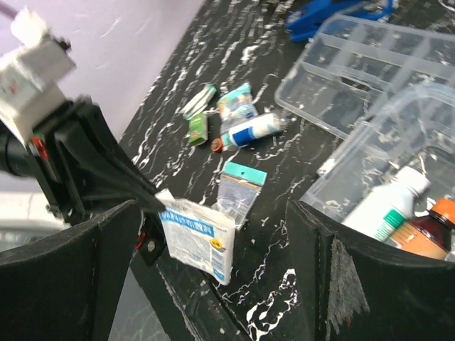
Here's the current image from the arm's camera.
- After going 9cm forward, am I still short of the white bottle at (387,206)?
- no
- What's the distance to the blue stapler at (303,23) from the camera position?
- Depth: 43.8cm.
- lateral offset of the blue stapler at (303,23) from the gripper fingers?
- Something like 13.4cm right.
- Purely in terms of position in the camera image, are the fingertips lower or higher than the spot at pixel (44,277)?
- In the camera image, the fingertips appear higher than the spot at pixel (44,277).
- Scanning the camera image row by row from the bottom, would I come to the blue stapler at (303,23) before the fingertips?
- No.
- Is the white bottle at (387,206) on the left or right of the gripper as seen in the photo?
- My answer: right.
